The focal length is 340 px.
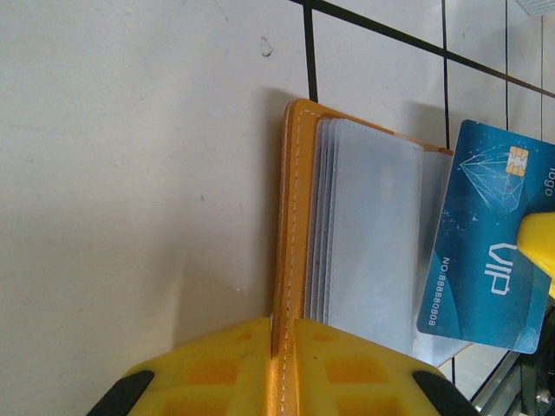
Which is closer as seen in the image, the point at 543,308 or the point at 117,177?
the point at 117,177

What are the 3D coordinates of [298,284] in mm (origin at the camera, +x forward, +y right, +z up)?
(94, 6, -20)

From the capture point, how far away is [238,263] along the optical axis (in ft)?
0.299

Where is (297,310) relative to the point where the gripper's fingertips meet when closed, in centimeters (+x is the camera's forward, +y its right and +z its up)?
(0.0, 0.4, 0.7)

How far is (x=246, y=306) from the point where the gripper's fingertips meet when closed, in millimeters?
12

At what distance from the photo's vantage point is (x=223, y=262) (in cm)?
8.8

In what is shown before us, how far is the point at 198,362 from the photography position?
7.0 centimetres

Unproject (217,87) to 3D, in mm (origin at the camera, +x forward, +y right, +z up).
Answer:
(85, -15, 30)

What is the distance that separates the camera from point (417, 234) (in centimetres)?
13.0

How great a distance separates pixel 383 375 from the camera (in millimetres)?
64

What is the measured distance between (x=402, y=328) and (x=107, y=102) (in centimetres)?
11.7

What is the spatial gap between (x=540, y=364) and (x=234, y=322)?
0.328 metres

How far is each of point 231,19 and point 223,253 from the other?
0.197 ft

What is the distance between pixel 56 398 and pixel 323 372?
5.1cm

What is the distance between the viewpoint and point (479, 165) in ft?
0.438

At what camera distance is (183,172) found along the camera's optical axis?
80 millimetres

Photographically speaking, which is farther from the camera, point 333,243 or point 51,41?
point 333,243

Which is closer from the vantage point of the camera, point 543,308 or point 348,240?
point 348,240

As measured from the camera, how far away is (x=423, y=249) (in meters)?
0.139

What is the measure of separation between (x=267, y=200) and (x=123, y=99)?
0.044 m

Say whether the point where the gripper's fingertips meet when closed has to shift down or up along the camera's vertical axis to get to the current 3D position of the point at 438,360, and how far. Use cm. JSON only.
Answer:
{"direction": "down", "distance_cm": 2.8}

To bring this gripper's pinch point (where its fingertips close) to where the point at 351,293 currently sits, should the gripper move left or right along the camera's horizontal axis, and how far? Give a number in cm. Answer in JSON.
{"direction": "right", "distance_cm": 2.2}

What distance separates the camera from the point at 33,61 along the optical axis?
0.198ft

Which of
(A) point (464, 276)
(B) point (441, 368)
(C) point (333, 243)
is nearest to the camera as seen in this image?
(C) point (333, 243)

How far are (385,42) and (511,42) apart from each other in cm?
16.9

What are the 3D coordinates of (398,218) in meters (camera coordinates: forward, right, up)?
(0.119, 0.043, -0.003)

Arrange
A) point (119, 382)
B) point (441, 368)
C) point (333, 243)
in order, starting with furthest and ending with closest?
point (441, 368), point (333, 243), point (119, 382)
